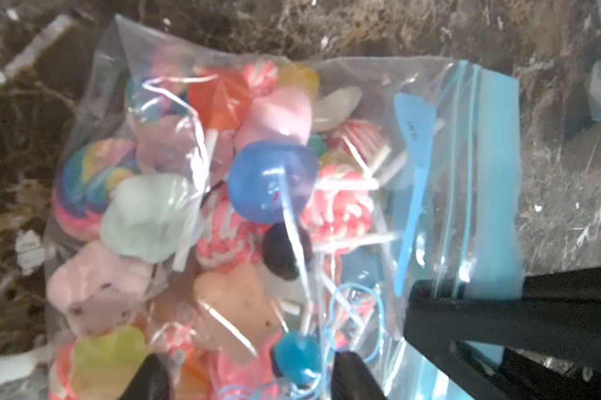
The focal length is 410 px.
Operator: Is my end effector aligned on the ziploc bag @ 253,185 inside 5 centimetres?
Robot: Yes.
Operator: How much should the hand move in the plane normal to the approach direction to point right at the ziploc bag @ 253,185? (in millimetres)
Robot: 1 right, 37 up
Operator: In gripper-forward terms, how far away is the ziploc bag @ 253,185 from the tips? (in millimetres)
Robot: 19
